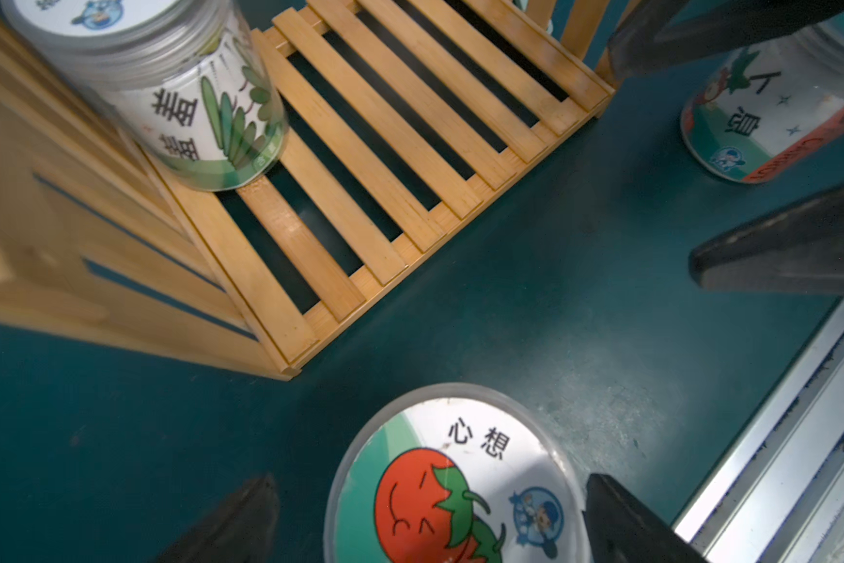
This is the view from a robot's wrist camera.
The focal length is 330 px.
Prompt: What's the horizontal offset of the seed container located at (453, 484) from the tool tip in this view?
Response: Right 0.7 cm.

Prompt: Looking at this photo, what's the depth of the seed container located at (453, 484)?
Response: Around 9.3 cm.

